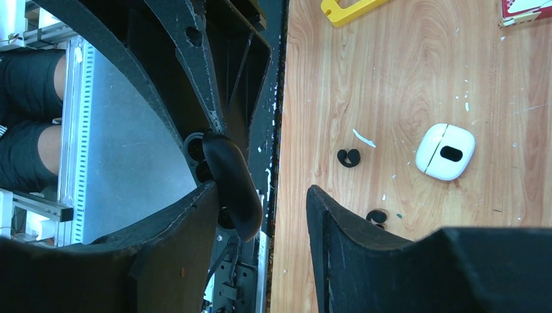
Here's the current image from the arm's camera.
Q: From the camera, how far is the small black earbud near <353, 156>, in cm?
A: 32.6 cm
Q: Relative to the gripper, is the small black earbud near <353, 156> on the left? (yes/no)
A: no
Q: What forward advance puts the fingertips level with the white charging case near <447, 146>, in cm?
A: 9.7 cm
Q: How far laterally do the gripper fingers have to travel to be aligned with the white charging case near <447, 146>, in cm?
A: right 17.4 cm
